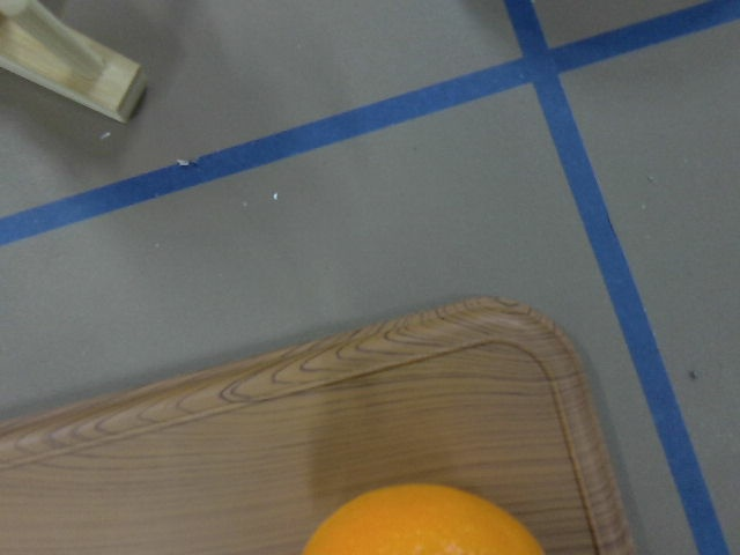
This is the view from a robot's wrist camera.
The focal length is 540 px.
- Work out how far the spot at 386,158 is from the camera's viewpoint. Answer in cm. Round it.
- 19 centimetres
- Need depth of the spot at 429,31 from the camera. Answer in cm. Round it.
- 20 centimetres
- The spot at 541,28 — depth in cm? Round it.
- 20 centimetres
- I want to know how far the spot at 435,123 is from the camera. Answer in cm. Round it.
- 19 centimetres
- Based on this photo, what's the distance between the spot at 435,123 and the spot at 429,31 in cm? Round it.
- 3 centimetres
- Who's farther from the camera here, the spot at 367,532 or the spot at 583,317?
- the spot at 583,317
- Work out how far the spot at 367,532 is from the spot at 583,317. Answer in cm. Round it.
- 10 centimetres
